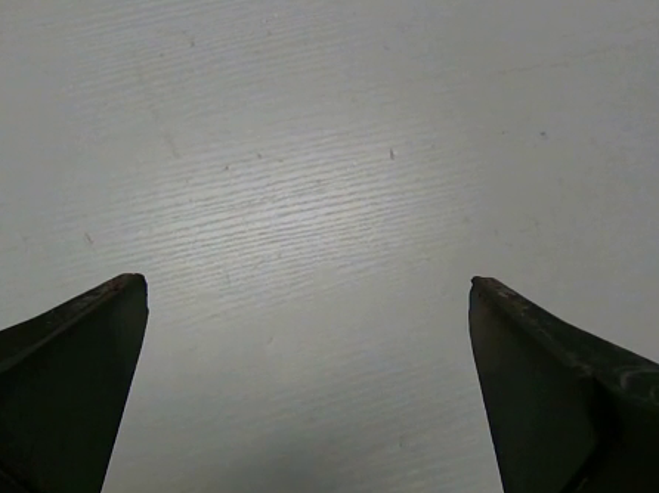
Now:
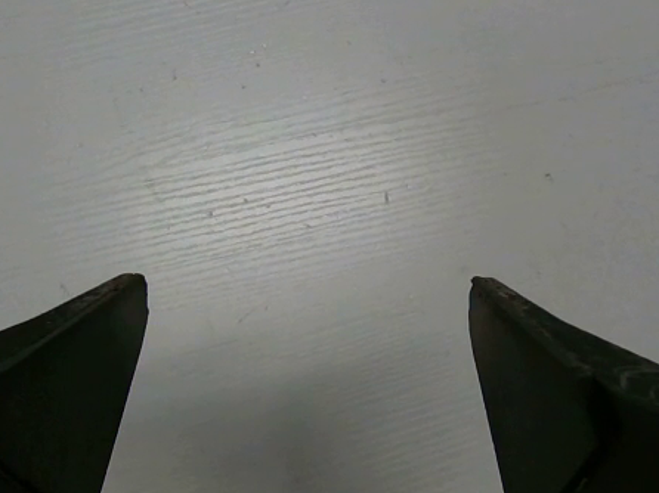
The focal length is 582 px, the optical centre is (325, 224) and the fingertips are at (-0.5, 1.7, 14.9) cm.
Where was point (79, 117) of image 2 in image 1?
[101, 83]
